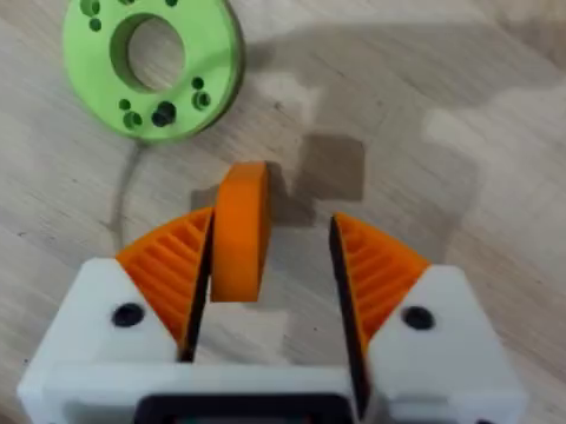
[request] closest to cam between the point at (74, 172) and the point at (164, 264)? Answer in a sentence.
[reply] Of the two, the point at (74, 172) and the point at (164, 264), the one nearest the camera is the point at (164, 264).
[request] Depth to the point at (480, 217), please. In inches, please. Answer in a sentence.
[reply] From the viewpoint of this photo, the point at (480, 217) is 9.8 inches away.
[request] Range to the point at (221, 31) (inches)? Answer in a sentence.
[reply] The range from the camera to the point at (221, 31) is 8.0 inches.
